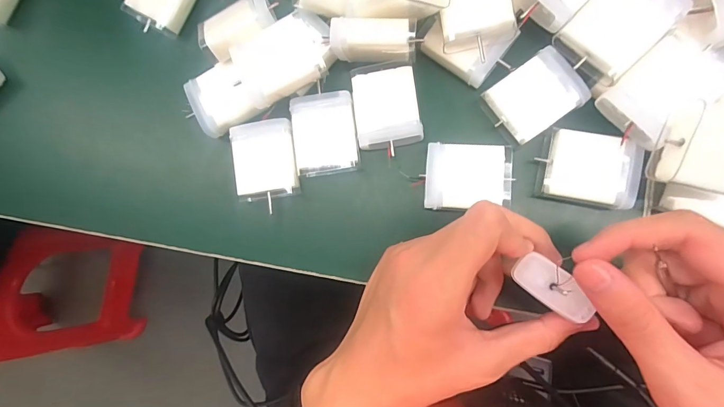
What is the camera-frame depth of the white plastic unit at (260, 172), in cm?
25.6
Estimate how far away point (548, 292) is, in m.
0.189
